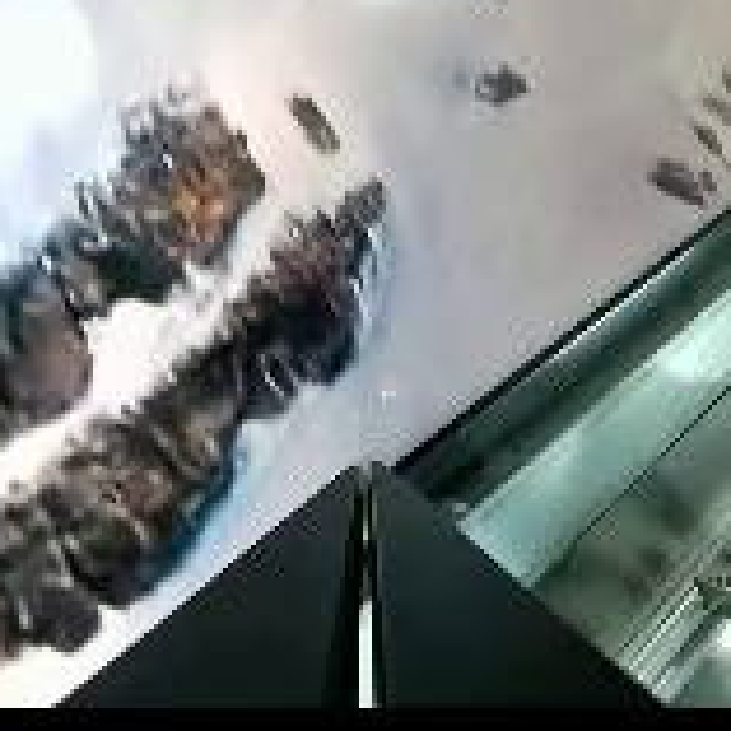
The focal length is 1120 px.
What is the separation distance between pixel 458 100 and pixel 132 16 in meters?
0.165

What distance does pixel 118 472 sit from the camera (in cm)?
38.8

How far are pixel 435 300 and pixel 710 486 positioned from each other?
173 mm

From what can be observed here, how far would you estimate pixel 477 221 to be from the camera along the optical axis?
51.3 cm

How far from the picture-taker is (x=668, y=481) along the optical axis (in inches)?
20.81

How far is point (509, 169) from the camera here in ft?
1.742

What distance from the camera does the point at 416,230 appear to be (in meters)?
0.490

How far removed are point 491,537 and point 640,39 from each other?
311 millimetres

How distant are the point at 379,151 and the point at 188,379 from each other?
0.464 feet

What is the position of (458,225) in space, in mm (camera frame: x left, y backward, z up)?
(-42, -506, 63)

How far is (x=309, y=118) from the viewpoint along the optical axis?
462 mm

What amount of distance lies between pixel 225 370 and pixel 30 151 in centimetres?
10.5

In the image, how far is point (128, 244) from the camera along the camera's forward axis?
0.403 m

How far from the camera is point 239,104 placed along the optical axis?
44.1 centimetres

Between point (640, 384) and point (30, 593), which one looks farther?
point (640, 384)

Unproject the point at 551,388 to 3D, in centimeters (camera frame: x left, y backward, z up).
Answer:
(-8.4, -50.8, -1.1)

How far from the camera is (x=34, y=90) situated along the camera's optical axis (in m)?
0.388

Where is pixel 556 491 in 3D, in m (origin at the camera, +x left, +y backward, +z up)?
(-0.081, -0.480, -0.054)

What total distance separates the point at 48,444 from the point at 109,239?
0.077m
